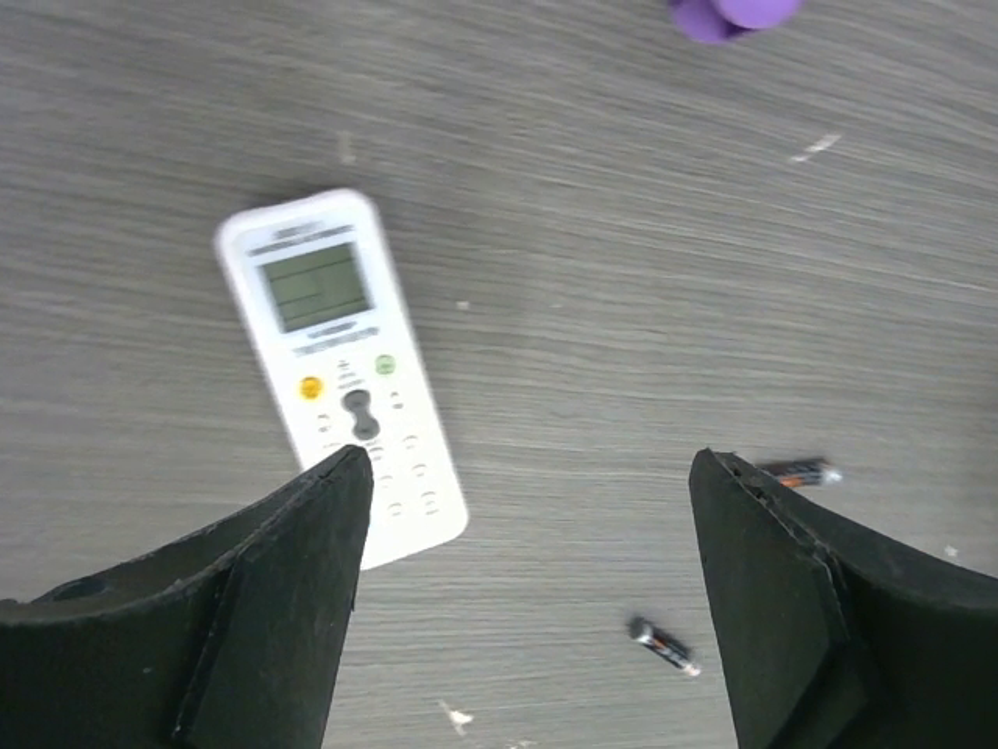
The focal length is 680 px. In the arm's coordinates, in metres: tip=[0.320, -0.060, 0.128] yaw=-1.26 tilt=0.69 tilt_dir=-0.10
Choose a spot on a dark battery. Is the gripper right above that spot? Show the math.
Dark battery: pixel (644, 632)
Spot straight below the gripper: (450, 352)
Error right in the image ≈ 0.085 m
Error up in the image ≈ -0.139 m
Image right, in the arm's axes = (cos(yaw), sin(yaw)) = (cos(-1.26), sin(-1.26)) = (0.306, -0.952)
Image up, in the arm's axes = (-sin(yaw), cos(yaw)) = (0.952, 0.306)
Move = error right × image right + error up × image up = 0.085 × (0.306, -0.952) + (-0.139) × (0.952, 0.306) = (-0.106, -0.123) m
Goal = tip + move = (0.320, -0.060) + (-0.106, -0.123) = (0.214, -0.183) m
Distance to move = √((-0.106)² + (-0.123)²) = 0.162 m
Lined up (within 0.02 m)? 0.162 ≥ 0.02, so no
